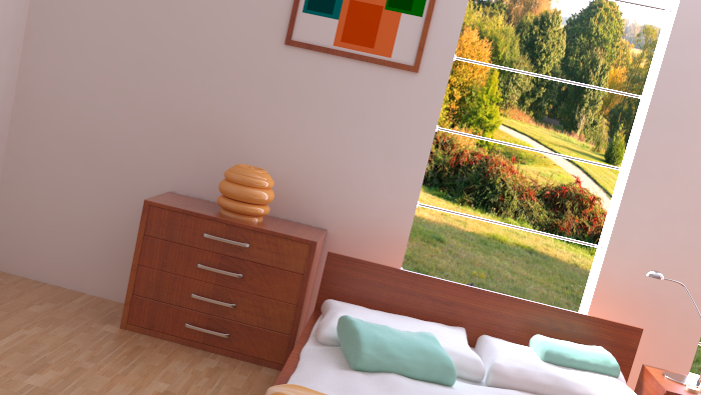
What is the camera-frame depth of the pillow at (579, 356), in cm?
372.8
